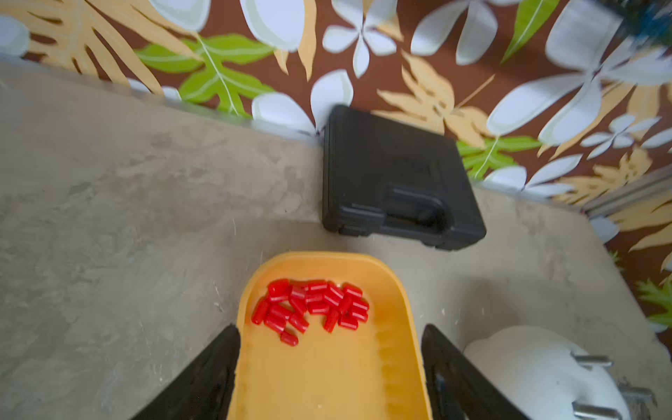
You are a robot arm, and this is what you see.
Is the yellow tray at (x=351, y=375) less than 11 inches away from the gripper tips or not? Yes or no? yes
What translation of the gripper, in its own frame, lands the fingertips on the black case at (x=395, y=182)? right: 3.3 inches / down: 1.1 inches / forward: 9.2 inches
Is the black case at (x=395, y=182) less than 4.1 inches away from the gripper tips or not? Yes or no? no
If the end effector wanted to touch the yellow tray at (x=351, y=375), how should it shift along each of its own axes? right: 0.7 inches / down: 6.9 inches / forward: 3.3 inches
